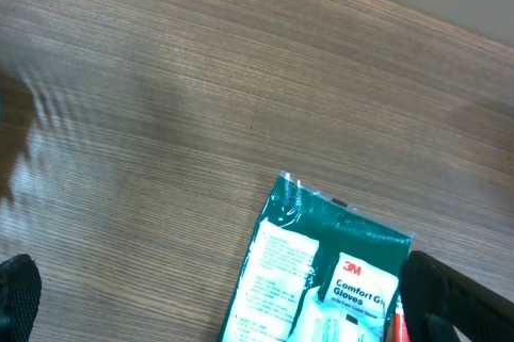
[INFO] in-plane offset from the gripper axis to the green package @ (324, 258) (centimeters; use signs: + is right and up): +8.8, -13.6
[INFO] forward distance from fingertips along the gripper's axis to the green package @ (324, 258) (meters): 0.151
